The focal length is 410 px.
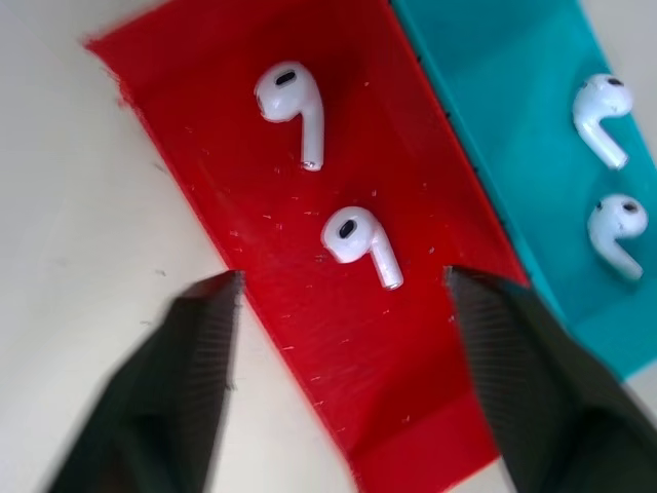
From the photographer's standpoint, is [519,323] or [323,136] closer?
[519,323]

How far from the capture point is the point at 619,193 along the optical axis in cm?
15.5

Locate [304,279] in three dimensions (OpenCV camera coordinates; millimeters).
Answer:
(-6, 13, 146)

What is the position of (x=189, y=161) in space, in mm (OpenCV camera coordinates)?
(-45, -28, 136)

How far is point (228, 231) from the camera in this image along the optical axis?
5.57 inches

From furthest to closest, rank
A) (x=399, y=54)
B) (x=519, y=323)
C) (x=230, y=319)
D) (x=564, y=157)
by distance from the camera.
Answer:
(x=564, y=157), (x=399, y=54), (x=230, y=319), (x=519, y=323)

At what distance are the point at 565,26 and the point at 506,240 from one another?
8.6 centimetres

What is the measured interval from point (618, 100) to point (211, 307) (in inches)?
6.14

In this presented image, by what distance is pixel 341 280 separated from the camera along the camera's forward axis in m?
0.147

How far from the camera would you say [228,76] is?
13.2 cm

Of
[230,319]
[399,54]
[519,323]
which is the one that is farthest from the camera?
[399,54]

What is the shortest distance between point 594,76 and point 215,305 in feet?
0.512

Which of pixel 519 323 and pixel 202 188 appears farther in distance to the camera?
pixel 202 188

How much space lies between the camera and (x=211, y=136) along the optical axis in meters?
0.136

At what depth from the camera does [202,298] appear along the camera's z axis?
0.262 ft

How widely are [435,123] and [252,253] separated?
0.243 feet

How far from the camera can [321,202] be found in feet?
0.471

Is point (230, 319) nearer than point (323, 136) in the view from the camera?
Yes

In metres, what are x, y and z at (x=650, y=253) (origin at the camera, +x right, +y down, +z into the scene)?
(0.127, 0.004, 0.155)

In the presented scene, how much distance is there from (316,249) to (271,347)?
0.039 m

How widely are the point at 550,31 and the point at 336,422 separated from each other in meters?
0.162

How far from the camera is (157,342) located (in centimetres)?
7.0

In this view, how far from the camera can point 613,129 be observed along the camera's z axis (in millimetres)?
153
